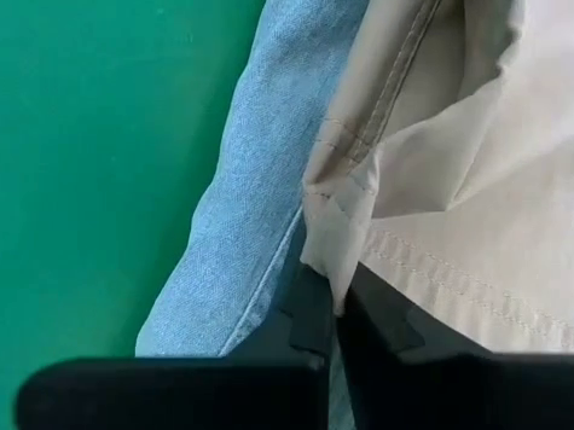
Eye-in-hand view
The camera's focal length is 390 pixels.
Input: Which one's nearer, pixel (462, 219) or pixel (325, 333)?
A) pixel (325, 333)
B) pixel (462, 219)
Output: A
Input: What's the camera depth reading for pixel (422, 208)?
A) 0.149 m
B) 0.287 m
C) 0.077 m
D) 0.040 m
Output: A
Input: Tell me the distance from the viewpoint to pixel (12, 162).
A) 0.165 m
B) 0.100 m
Output: A
Input: What depth does the camera see pixel (464, 191) at?
A) 0.331 m
B) 0.072 m
C) 0.154 m
Output: C
